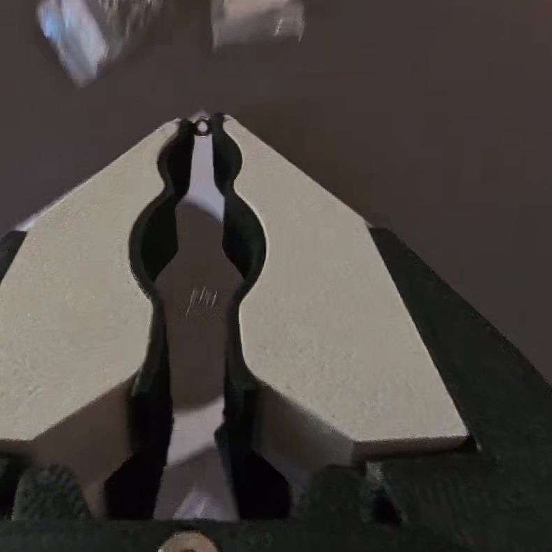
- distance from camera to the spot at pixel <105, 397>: 7 cm.
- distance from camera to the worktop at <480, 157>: 24 cm.
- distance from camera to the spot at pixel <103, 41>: 23 cm.
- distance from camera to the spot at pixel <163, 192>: 10 cm.
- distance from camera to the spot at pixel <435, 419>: 7 cm.
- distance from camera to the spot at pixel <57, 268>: 9 cm.
